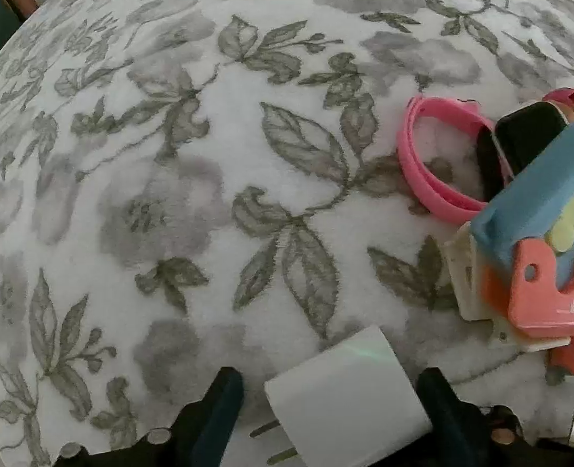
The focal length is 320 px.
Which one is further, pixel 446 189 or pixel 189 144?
pixel 189 144

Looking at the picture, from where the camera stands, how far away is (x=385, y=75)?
15.0 centimetres

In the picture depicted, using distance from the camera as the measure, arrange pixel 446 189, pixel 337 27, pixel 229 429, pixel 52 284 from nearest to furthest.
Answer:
pixel 229 429
pixel 446 189
pixel 52 284
pixel 337 27

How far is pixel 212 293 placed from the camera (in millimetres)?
127

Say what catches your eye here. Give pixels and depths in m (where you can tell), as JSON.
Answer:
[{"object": "pink looped strap", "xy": [429, 165]}, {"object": "white cube-shaped plug adapter", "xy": [350, 402], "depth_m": 0.082}]

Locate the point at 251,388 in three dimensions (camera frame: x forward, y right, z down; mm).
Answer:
(113, -15, 59)

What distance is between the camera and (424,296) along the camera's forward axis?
0.115 metres

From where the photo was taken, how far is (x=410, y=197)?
0.420ft

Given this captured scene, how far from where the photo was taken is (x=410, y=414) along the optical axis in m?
0.077

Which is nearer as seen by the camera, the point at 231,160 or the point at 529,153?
the point at 529,153

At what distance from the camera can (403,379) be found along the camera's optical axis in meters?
0.082

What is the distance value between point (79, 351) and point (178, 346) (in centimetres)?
6.0

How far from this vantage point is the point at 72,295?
0.449 feet

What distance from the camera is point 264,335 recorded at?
0.390 ft

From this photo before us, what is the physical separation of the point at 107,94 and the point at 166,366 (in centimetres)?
17.3

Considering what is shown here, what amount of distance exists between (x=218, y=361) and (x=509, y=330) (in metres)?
0.109

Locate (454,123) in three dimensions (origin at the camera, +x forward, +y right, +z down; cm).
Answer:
(13.5, 7.8, -5.6)

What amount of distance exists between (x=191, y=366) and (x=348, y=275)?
2.85 inches
